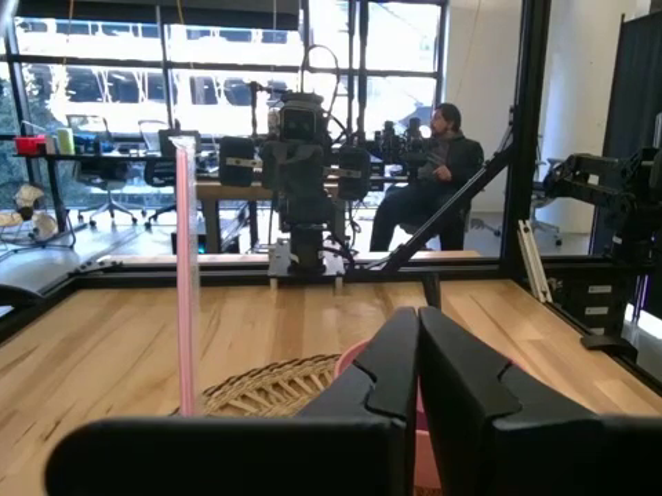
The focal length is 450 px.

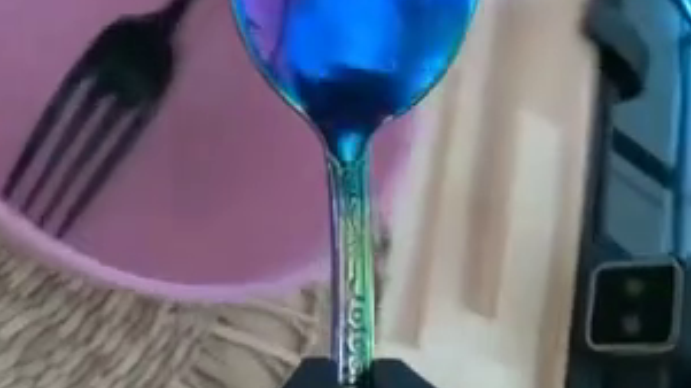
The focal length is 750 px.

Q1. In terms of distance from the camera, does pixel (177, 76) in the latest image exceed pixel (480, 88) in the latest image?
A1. no

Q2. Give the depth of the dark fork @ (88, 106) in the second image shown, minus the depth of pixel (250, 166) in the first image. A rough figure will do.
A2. -360 millimetres

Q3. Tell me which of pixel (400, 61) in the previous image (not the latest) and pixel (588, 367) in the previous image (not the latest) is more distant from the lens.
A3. pixel (400, 61) in the previous image (not the latest)

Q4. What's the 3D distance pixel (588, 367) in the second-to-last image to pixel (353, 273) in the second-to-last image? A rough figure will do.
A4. 389 millimetres

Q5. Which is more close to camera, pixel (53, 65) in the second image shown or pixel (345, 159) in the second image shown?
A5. pixel (345, 159) in the second image shown

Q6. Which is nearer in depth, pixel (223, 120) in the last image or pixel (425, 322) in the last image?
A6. pixel (223, 120) in the last image

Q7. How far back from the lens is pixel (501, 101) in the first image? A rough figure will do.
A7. 4072 millimetres

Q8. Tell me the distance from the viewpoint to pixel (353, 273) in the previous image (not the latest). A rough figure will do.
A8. 760 millimetres

